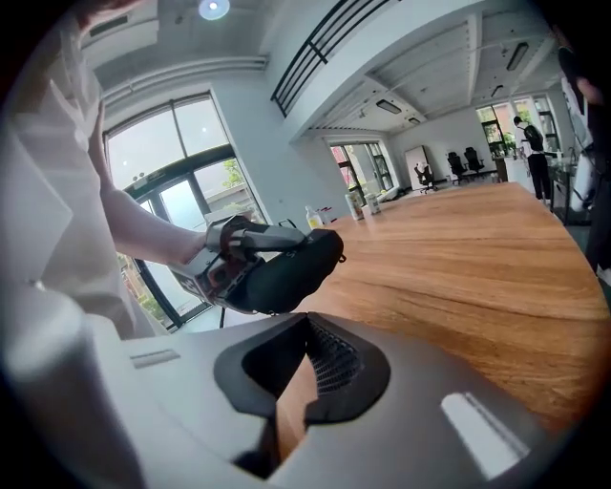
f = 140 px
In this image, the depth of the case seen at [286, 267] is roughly 0.15 meters.
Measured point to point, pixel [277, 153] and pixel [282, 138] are 0.41 meters apart.
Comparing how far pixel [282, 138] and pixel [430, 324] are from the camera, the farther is pixel [282, 138].
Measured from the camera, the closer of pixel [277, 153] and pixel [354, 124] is pixel [277, 153].
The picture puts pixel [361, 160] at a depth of 4.16 meters.
